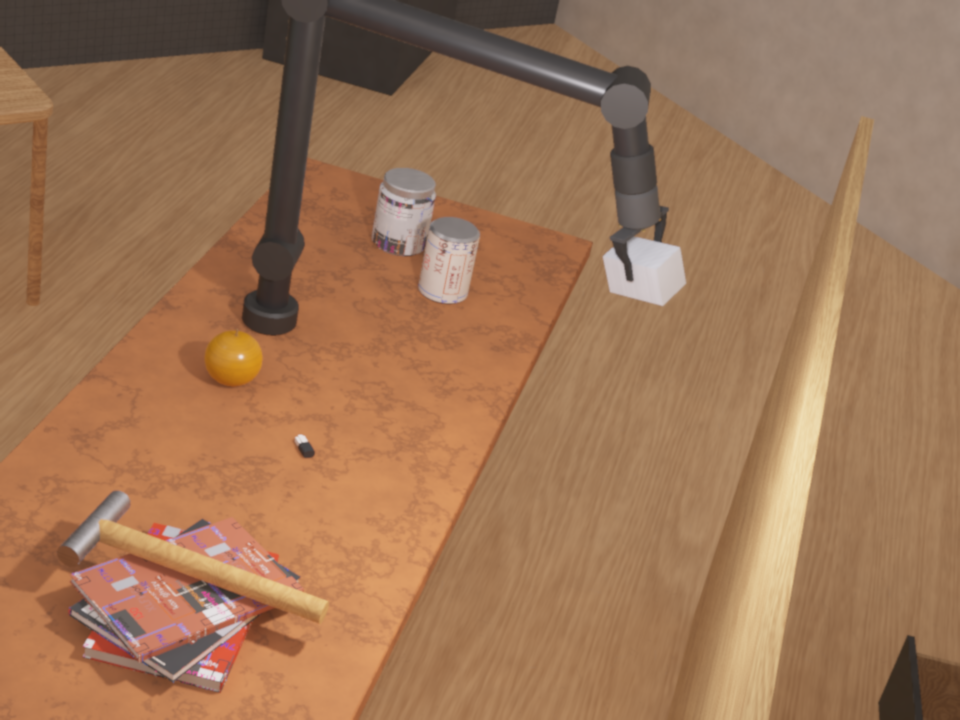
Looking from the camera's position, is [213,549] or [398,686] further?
[398,686]

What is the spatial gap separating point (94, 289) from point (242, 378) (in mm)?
1538

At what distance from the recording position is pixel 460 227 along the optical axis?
7.693 feet

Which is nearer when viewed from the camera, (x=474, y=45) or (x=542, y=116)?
(x=474, y=45)

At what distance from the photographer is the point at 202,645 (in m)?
1.651

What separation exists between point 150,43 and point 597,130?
1304 millimetres

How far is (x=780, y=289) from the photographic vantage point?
409.0 centimetres

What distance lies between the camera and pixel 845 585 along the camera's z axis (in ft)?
10.177

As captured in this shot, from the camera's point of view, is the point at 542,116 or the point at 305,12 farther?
the point at 542,116

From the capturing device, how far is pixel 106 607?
1657 millimetres

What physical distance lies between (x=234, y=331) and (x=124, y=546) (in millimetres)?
437

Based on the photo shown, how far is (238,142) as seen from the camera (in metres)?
4.229

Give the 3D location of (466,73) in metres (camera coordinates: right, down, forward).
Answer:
(-0.041, -0.871, 4.909)

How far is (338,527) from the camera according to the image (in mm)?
1892

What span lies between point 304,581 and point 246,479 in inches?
7.49

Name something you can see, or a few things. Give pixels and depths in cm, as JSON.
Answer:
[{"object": "can", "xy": [448, 260], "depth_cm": 232.8}, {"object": "hammer", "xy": [181, 560], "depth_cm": 170.7}]

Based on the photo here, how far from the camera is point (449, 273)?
2339 millimetres

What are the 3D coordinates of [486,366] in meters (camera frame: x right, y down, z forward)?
(0.009, 0.009, 2.248)
